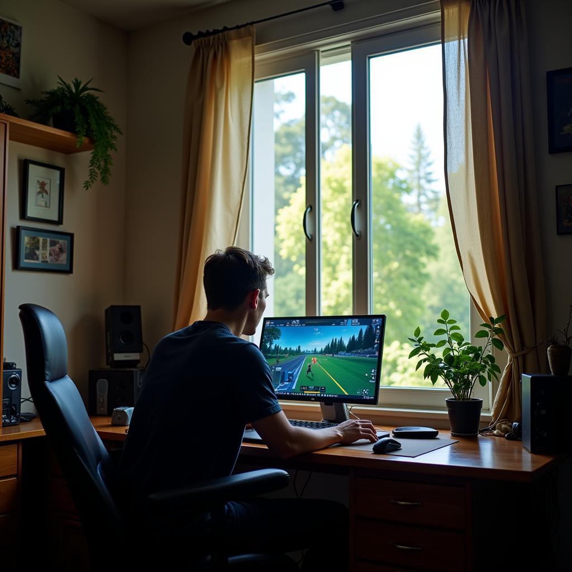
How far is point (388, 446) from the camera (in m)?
2.020
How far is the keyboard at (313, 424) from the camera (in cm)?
242.2
